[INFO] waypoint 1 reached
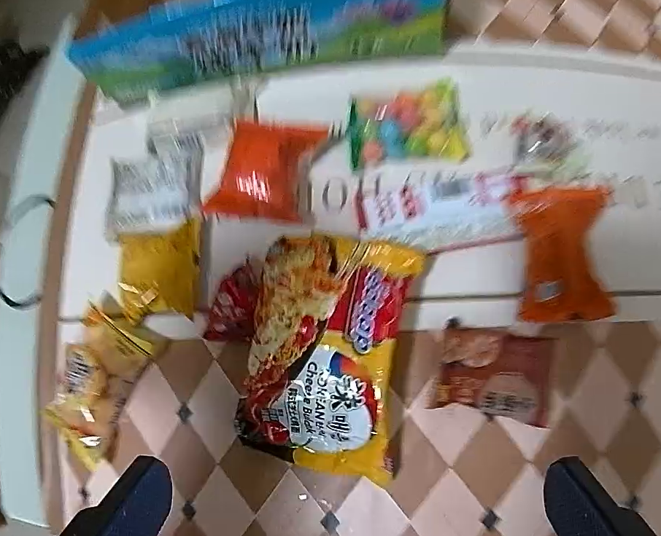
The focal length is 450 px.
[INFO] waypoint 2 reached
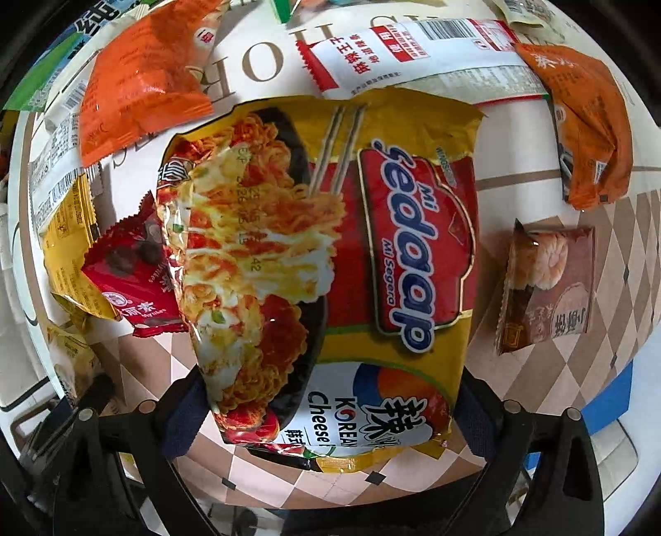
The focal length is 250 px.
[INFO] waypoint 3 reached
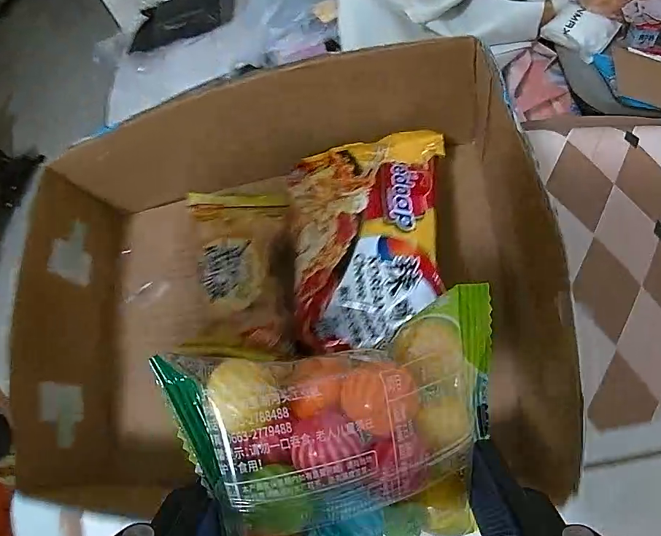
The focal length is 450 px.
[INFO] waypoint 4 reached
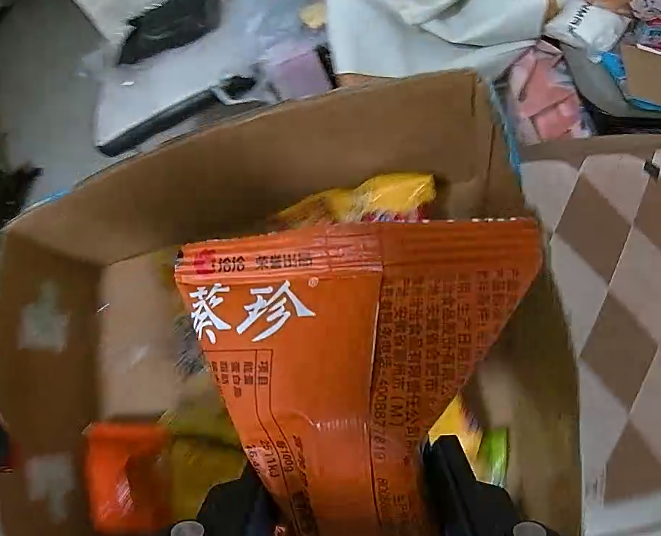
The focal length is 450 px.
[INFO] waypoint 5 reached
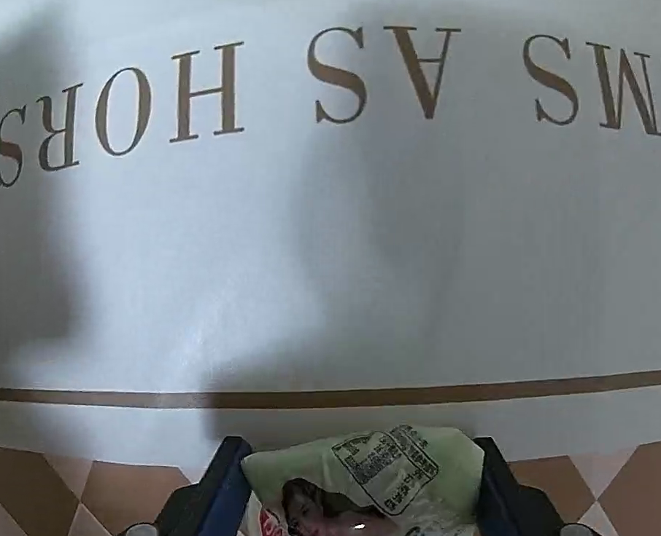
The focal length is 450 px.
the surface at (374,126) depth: 25.5 centimeters
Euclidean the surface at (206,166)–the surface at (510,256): 19.0 centimeters
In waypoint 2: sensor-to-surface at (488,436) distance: 6.1 centimeters
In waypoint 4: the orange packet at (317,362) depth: 7.6 centimeters
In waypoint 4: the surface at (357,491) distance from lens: 8.4 centimeters
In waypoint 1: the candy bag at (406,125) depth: 33.9 centimeters
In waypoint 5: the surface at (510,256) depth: 25.1 centimeters
